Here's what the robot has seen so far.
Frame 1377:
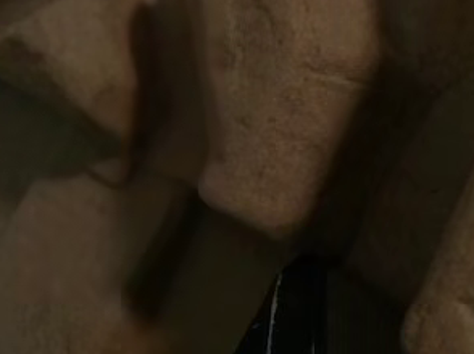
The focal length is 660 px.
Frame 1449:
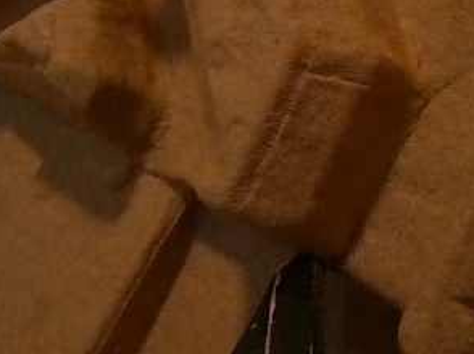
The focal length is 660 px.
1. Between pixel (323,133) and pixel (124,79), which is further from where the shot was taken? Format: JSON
{"value": "pixel (124,79)"}
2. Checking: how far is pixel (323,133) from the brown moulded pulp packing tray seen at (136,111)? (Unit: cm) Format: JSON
{"value_cm": 4.6}
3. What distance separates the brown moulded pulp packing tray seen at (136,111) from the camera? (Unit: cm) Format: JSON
{"value_cm": 12.0}
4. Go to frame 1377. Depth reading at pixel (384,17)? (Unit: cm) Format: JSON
{"value_cm": 9.4}
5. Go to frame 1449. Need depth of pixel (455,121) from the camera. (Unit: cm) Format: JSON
{"value_cm": 8.1}
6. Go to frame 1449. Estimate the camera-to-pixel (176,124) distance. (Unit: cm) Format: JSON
{"value_cm": 11.8}
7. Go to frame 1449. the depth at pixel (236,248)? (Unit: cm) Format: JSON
{"value_cm": 11.0}
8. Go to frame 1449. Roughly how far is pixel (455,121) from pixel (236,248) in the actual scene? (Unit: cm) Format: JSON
{"value_cm": 4.5}
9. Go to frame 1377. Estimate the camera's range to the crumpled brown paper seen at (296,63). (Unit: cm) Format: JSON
{"value_cm": 8.8}
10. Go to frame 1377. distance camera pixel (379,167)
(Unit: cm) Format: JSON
{"value_cm": 9.3}
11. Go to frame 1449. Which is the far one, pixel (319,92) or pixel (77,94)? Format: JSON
{"value": "pixel (77,94)"}
